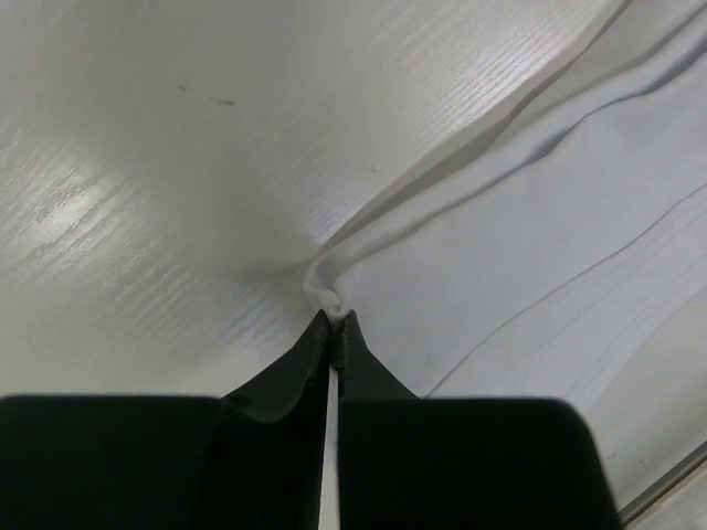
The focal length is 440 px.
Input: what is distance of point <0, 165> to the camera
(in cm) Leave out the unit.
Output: 11.3
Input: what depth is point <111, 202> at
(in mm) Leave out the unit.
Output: 125
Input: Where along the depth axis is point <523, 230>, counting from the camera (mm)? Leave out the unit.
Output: 173
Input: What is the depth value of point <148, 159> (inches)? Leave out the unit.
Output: 4.9
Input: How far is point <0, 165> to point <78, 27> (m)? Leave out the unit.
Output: 0.042
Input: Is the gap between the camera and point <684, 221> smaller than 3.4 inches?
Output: no
